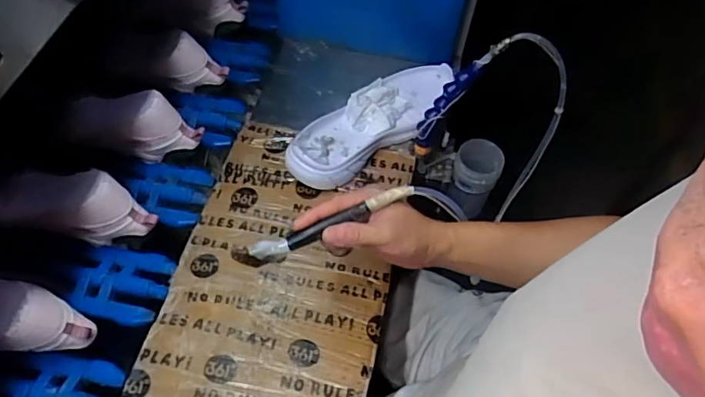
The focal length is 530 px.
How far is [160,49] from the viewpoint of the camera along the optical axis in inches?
29.19

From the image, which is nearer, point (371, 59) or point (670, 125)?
point (371, 59)

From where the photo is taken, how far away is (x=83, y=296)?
2.098 ft

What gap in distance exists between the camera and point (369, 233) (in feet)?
1.643

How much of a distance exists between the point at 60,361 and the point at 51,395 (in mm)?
37

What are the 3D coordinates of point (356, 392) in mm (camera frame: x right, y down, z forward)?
(4, 204, 553)

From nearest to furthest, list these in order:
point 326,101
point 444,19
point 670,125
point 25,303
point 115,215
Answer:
point 25,303 < point 115,215 < point 326,101 < point 444,19 < point 670,125

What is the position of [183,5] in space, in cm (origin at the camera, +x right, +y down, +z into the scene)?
(-27.3, -31.2, 84.9)

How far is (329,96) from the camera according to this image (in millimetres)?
804

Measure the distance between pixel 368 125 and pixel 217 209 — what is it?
0.763 feet

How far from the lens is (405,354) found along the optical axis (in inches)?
27.46

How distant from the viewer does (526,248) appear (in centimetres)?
51.2

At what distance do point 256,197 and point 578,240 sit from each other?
1.265 ft

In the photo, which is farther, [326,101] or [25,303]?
[326,101]

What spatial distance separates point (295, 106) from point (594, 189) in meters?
0.876

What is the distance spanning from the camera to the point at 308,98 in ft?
2.598

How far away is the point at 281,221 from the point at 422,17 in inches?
17.32

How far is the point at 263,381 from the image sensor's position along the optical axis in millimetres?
554

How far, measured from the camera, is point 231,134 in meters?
0.801

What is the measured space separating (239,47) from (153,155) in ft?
0.891

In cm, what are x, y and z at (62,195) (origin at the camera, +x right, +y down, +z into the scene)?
(-34.0, -0.3, 61.7)

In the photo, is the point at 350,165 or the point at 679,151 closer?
the point at 350,165

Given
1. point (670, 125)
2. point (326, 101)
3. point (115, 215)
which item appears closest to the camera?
point (115, 215)
